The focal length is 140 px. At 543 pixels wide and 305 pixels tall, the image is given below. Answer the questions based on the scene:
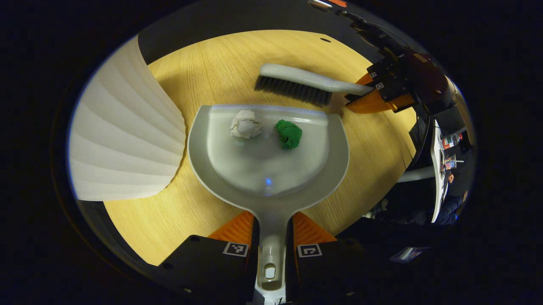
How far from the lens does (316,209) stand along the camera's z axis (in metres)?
0.169

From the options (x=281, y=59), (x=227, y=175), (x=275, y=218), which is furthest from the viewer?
(x=281, y=59)

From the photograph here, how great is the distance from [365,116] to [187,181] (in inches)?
13.36

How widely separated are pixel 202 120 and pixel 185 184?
0.103 metres

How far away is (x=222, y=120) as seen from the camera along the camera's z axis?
17.2 cm

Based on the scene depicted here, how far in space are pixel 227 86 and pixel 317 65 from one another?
0.708ft

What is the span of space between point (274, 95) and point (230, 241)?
0.219 metres

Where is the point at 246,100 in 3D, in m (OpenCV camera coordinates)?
(-0.037, -0.095, 0.192)

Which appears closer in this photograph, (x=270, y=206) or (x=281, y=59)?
(x=270, y=206)

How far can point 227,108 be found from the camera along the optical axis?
6.57 inches

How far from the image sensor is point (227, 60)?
0.700 ft

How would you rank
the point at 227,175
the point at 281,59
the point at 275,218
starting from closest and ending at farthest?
1. the point at 275,218
2. the point at 227,175
3. the point at 281,59

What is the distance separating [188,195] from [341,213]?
22.6 centimetres

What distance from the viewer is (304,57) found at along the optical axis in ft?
0.792

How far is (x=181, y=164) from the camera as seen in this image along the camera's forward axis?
0.541 ft

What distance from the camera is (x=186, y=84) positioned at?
18.9 centimetres

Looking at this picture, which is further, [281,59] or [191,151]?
[281,59]

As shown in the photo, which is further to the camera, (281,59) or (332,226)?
(281,59)

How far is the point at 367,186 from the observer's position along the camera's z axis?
7.21 inches

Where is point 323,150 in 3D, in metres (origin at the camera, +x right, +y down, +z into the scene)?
(0.072, -0.006, 0.174)

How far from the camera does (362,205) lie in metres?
0.175

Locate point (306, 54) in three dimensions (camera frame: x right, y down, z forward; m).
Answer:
(0.093, -0.294, 0.247)

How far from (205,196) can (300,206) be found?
123 millimetres
